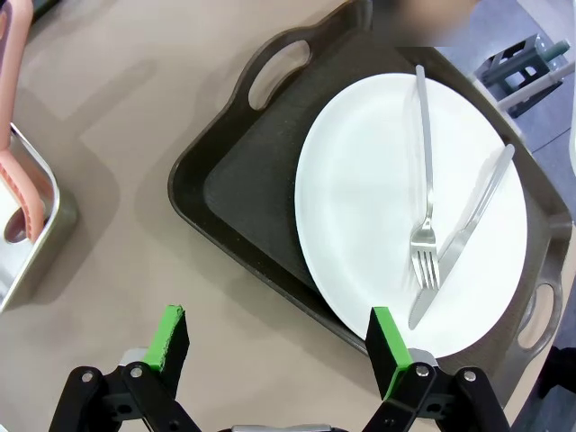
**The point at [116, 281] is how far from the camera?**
0.223m

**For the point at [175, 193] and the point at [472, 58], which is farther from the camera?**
the point at [472, 58]

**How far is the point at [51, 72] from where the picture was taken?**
0.226m

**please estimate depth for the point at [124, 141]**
0.236m

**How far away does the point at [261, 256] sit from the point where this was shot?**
0.245m

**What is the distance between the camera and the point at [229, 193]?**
0.249m

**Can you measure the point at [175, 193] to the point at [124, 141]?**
0.066m

